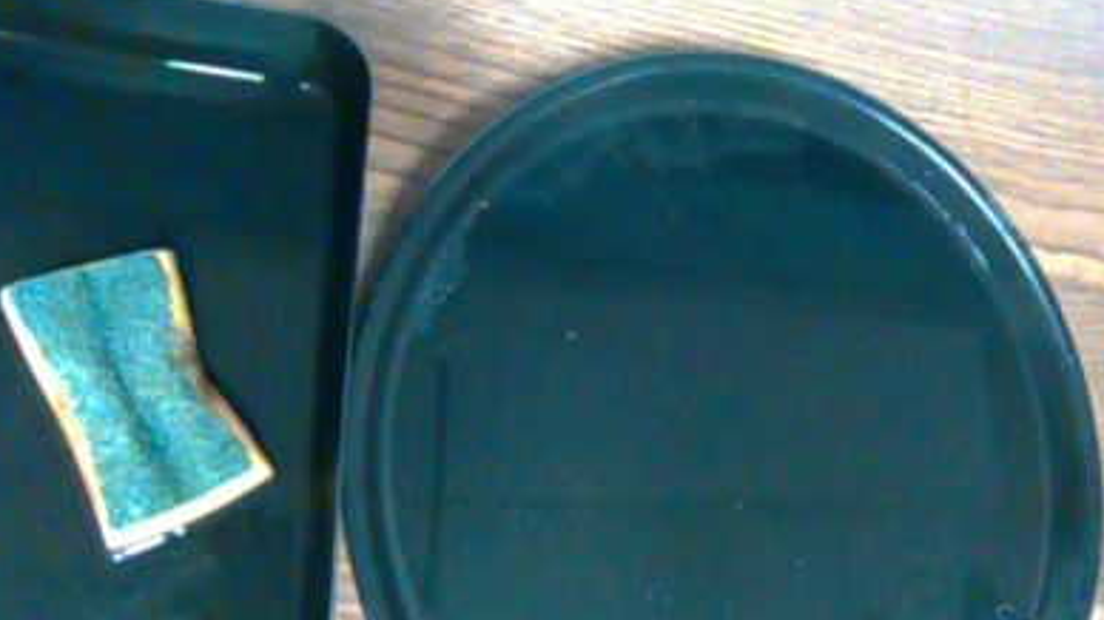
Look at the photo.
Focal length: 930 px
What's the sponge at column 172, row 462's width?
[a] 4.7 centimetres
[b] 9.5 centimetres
a
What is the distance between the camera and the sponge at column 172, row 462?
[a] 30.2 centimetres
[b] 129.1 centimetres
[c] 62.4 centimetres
a
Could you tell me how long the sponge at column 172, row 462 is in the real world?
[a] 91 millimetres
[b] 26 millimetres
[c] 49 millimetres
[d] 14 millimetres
a
